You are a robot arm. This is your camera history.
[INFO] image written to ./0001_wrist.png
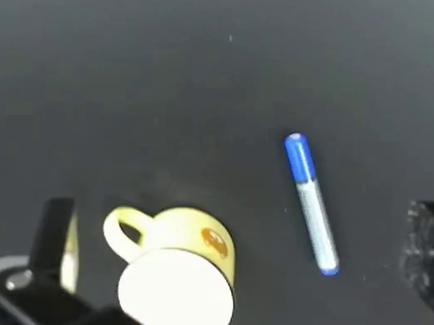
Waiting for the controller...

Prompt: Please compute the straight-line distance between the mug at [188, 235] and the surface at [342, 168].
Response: 144 mm

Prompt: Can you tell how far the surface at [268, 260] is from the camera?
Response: 571 mm

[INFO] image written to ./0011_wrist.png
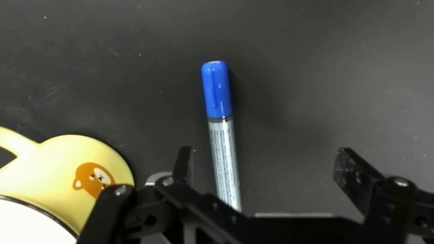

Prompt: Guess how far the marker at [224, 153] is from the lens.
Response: 185 mm

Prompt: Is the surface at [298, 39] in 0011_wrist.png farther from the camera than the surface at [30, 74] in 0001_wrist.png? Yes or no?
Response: no

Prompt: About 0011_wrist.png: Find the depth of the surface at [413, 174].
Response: 212 mm

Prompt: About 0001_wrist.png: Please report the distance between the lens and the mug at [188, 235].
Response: 484 mm

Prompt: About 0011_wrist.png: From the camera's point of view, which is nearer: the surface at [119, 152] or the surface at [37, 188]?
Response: the surface at [37, 188]

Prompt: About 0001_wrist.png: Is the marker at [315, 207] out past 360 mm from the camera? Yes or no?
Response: yes

